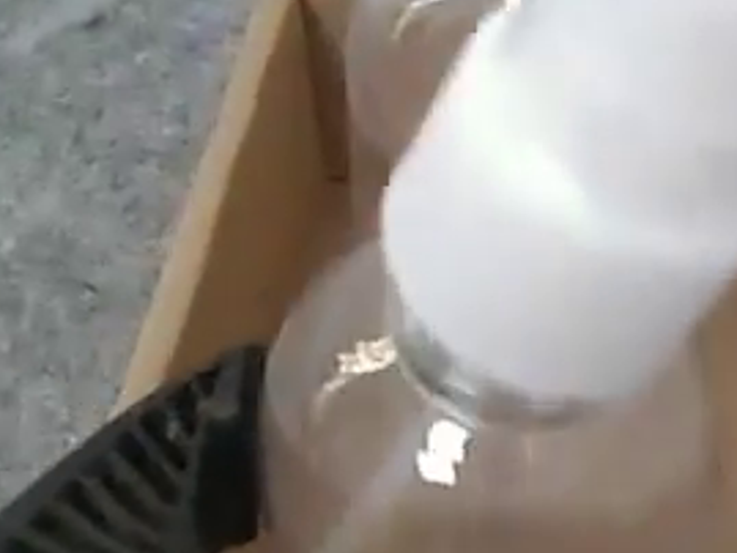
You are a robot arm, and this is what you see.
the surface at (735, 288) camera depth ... 8.7 in
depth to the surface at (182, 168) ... 9.4 in
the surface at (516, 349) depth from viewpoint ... 3.3 in
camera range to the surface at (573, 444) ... 4.0 in
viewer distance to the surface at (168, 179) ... 9.4 in
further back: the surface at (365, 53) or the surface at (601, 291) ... the surface at (365, 53)
